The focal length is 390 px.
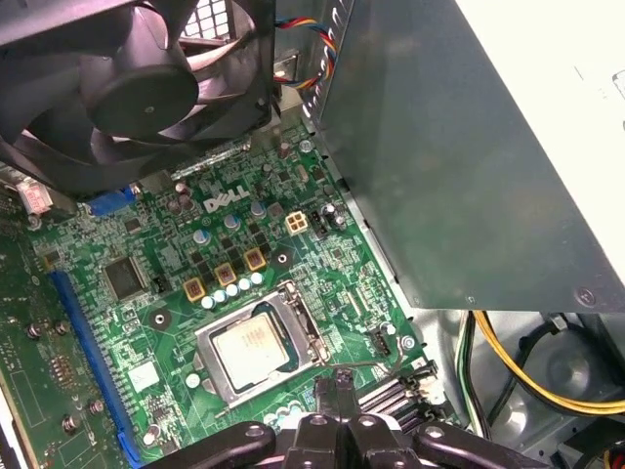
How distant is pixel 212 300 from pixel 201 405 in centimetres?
5.7

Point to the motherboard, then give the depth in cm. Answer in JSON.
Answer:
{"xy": [145, 293], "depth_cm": 21.3}

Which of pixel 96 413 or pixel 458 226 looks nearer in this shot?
pixel 458 226

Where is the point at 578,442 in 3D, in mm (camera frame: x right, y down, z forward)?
(157, 120, 225)

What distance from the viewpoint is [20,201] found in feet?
0.663

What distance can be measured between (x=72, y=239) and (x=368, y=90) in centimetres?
17.7

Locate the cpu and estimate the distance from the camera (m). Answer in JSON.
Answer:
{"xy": [253, 349], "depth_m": 0.209}

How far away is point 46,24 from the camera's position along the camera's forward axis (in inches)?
3.38

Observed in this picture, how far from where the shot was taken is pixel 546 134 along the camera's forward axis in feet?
0.317

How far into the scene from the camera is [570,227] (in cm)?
9.9

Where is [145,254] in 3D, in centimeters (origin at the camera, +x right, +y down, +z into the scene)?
(-9.4, 0.9, 21.7)

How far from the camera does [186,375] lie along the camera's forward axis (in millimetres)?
209

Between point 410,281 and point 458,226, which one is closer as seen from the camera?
point 458,226

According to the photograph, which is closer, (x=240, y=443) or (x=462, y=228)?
(x=240, y=443)

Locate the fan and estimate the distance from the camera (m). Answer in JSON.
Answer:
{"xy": [136, 88], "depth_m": 0.120}

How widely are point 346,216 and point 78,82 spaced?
0.153 metres

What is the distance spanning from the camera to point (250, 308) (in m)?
0.213

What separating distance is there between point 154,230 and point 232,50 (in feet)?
0.398

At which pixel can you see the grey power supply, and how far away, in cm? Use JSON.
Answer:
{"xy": [469, 146], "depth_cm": 12.2}

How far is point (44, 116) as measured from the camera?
130mm

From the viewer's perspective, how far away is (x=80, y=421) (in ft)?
0.537
